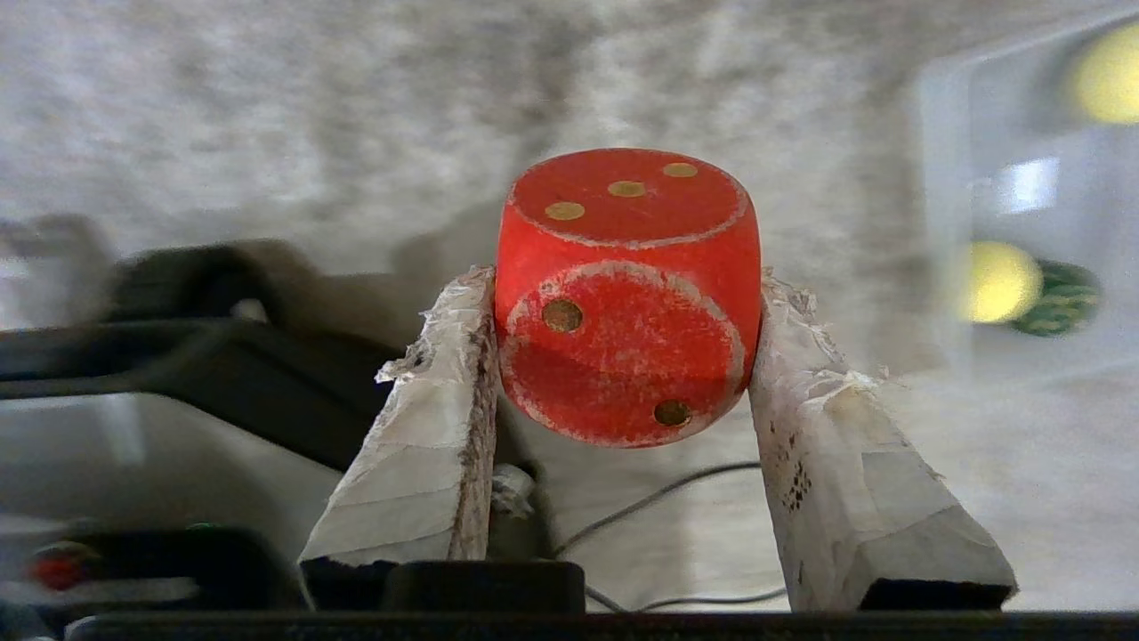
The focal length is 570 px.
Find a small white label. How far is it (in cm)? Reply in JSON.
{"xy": [1029, 182], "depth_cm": 45.0}
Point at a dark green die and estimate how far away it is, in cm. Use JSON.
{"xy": [1064, 299], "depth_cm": 45.1}
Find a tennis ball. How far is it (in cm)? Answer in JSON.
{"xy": [997, 281], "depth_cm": 44.0}
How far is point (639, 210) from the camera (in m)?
0.10
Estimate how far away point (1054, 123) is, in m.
0.43
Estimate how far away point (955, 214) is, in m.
0.46
